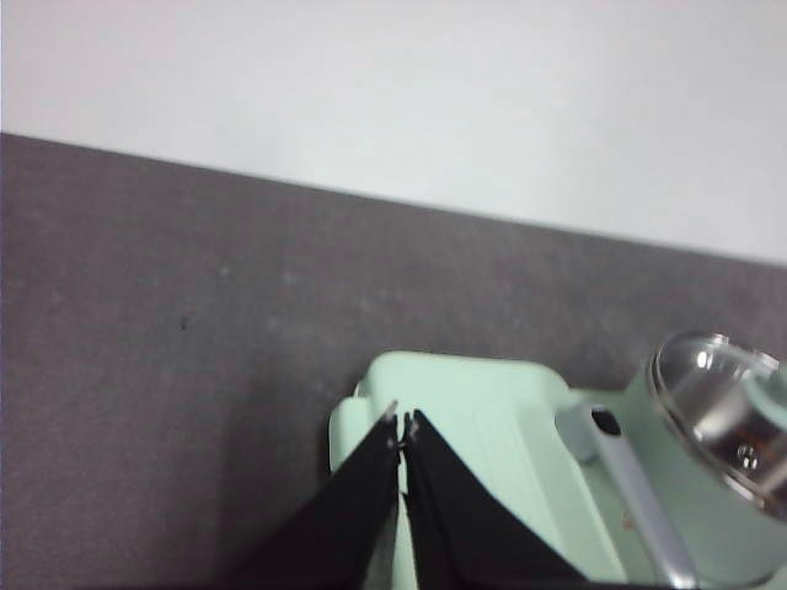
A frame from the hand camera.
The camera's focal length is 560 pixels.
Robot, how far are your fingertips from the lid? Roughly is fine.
Around 41 cm

